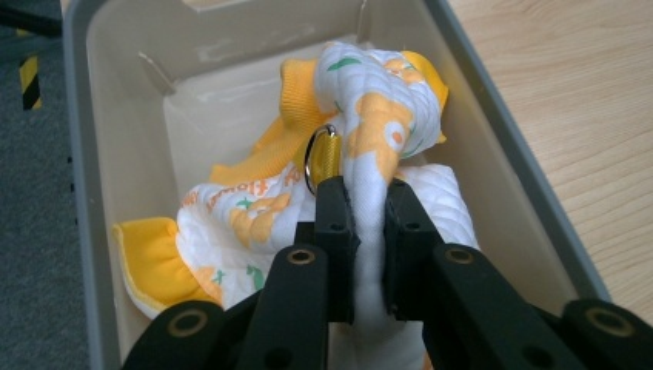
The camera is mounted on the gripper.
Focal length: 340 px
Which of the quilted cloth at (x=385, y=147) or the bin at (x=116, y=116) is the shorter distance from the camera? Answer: The quilted cloth.
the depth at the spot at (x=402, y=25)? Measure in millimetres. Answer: 217 mm.
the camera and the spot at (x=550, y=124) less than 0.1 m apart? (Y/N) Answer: N.
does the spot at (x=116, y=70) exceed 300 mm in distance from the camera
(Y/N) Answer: N.
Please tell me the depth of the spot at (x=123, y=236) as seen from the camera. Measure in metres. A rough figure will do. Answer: 0.15 m.
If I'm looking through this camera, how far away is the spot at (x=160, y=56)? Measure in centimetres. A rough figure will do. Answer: 23 cm.
